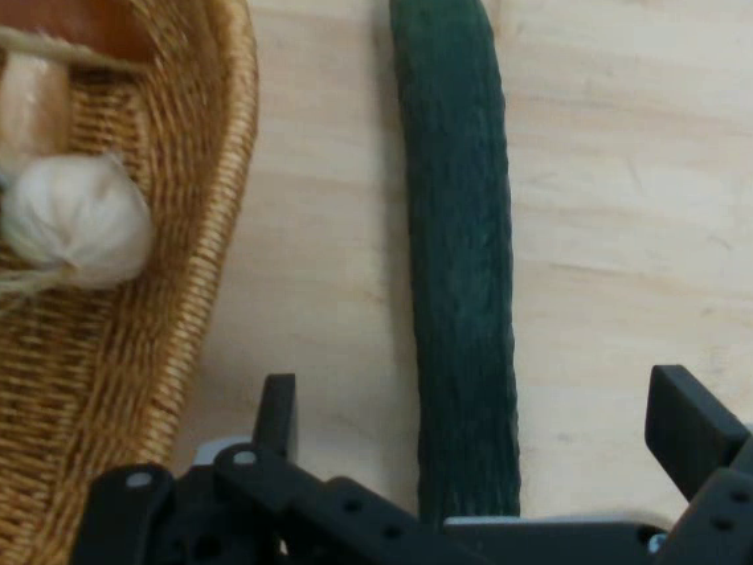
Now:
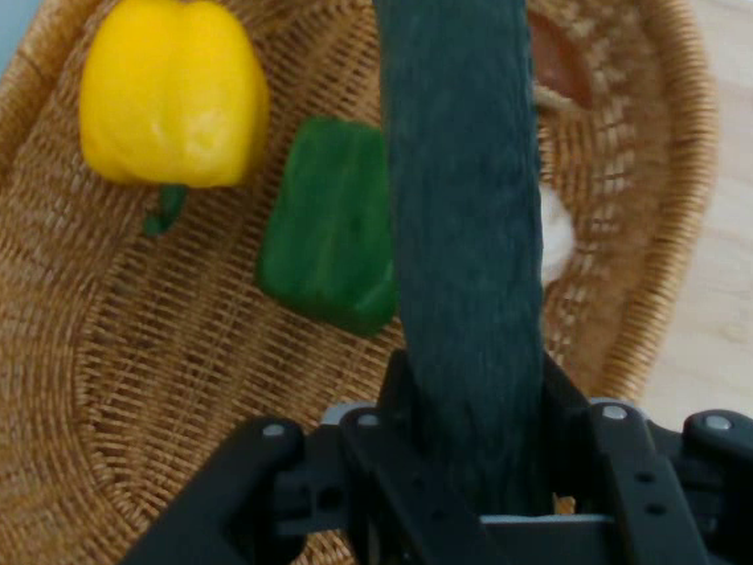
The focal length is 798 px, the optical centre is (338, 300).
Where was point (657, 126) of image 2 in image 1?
[215, 68]
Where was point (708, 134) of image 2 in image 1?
[239, 61]
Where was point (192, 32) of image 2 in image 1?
out of view
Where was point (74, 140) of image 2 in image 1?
out of view
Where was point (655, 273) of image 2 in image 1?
[203, 232]
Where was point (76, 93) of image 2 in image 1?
out of view
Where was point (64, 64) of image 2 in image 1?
out of view
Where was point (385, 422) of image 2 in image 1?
on the gripper
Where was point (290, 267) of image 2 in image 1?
out of view
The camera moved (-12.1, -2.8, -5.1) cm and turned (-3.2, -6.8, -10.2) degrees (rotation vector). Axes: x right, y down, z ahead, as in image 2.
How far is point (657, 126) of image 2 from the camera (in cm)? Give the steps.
Match in image 1: (215, 68)
Lens distortion: small
Without the rotation = (215, 68) rotated by (3.2, 6.8, 10.2) degrees = (356, 11)
Parallax in x = 356 - 657 = -301 px
Pixels from centre = 356 - 338 = 18 px
Depth = (focal length * move right - pixels from centre * move ahead) / parallax = (798 * (-12.1) - 18 * (-5.1)) / (-301) = (-9655.8 - (-91.8)) / (-301) = -9564 / (-301) = 31.8 cm
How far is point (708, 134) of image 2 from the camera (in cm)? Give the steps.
Match in image 1: (239, 61)
Lens distortion: small
Without the rotation = (239, 61) rotated by (3.2, 6.8, 10.2) degrees = (381, 7)
Parallax in x = 381 - 708 = -327 px
Pixels from centre = 381 - 338 = 43 px
Depth = (focal length * move right - pixels from centre * move ahead) / parallax = (798 * (-12.1) - 43 * (-5.1)) / (-327) = (-9655.8 - (-219.3)) / (-327) = -9436.5 / (-327) = 28.9 cm
